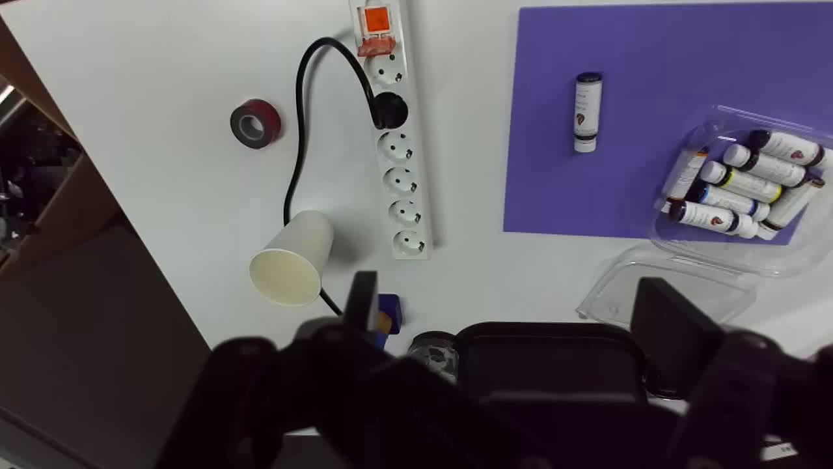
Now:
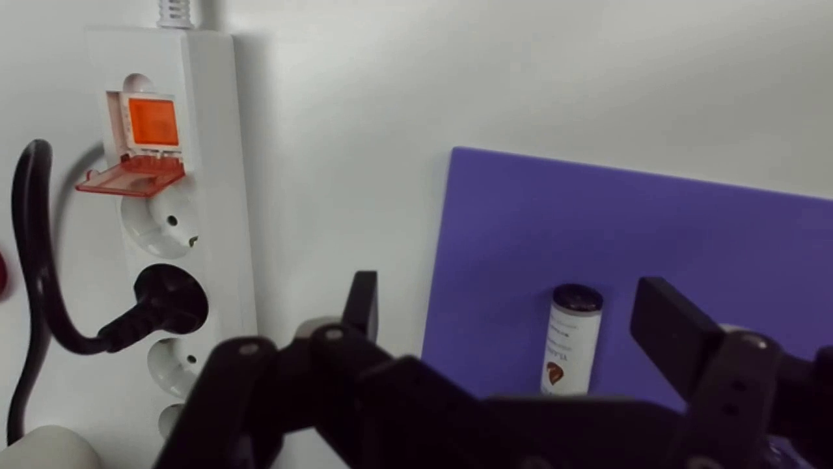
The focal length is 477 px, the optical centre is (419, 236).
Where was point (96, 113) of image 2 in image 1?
[331, 21]
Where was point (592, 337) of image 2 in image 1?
[597, 95]
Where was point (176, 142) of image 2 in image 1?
[388, 27]
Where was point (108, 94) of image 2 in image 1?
[357, 8]
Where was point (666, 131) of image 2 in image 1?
out of view
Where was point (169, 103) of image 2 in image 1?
[384, 8]
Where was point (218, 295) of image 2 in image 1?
[411, 105]
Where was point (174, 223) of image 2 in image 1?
[382, 72]
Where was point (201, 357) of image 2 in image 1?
[398, 144]
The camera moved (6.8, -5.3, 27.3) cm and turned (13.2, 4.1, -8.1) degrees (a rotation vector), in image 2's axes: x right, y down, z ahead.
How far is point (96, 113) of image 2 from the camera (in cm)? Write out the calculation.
In image 1: (331, 21)
Lens distortion: small
With the camera's turn undone = (331, 21) rotated by (-13.2, -4.1, 8.1) degrees = (325, 129)
Shift in x = 325 - 96 = 229 px
Pixels from centre = 325 - 419 = -94 px
Depth = (focal length × move right - pixels from centre × move ahead) / shift = (477 × 6.8 - (-94) × 27.3) / 229 = (3243.6 - (-2566.2)) / 229 = 5809.8 / 229 = 25.4 cm
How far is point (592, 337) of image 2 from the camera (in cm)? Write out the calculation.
In image 1: (597, 95)
Lens distortion: small
With the camera's turn undone = (597, 95) rotated by (-13.2, -4.1, 8.1) degrees = (563, 233)
Shift in y = 233 - 337 = -104 px
Pixels from centre = 233 - 236 = -3 px
Depth = (focal length × move down - pixels from centre × move ahead) / shift = (477 × (-5.3) - (-3) × 27.3) / (-104) = (-2528.1 - (-81.9)) / (-104) = -2446.2 / (-104) = 23.5 cm
